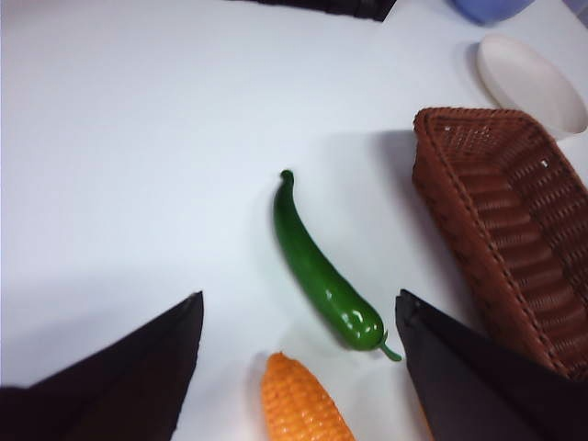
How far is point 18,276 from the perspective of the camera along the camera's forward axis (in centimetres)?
25.2

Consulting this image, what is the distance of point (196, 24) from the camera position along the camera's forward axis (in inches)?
17.02

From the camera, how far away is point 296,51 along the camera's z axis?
475mm

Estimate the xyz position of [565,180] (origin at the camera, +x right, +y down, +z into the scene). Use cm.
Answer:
(26.0, -4.0, 41.2)

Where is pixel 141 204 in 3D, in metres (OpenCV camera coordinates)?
(-0.116, -0.012, 0.306)

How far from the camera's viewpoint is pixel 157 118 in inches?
13.86

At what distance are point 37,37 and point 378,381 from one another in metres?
0.388

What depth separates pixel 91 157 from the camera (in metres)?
0.310

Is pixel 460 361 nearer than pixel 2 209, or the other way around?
pixel 460 361

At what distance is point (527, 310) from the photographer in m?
0.287

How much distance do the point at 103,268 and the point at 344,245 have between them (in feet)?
0.614

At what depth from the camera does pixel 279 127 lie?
402 mm

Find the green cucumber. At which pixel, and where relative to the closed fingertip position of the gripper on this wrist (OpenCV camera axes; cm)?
[322,271], offset (1.5, 0.9, 16.1)

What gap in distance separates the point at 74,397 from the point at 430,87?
0.558m

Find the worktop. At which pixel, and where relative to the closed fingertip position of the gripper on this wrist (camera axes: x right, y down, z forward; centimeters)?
(139, 137), offset (-12.9, -9.4, 20.3)

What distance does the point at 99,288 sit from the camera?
10.46 inches

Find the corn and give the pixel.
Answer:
[299,404]

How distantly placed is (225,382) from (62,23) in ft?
1.094

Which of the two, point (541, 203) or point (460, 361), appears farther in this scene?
point (541, 203)

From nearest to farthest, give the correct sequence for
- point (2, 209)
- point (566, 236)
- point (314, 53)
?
1. point (2, 209)
2. point (566, 236)
3. point (314, 53)
